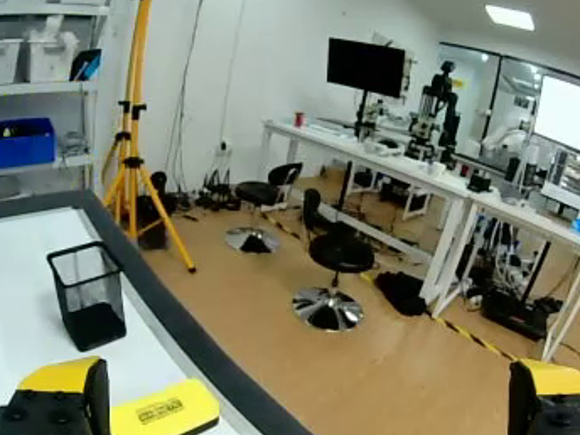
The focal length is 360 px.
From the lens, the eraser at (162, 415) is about 0.3 meters away.
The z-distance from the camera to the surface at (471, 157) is 3.1 meters.
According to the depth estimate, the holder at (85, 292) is 0.3 meters from the camera.
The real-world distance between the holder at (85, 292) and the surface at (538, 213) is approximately 1.9 meters.
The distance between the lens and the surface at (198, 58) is 2.5 meters.
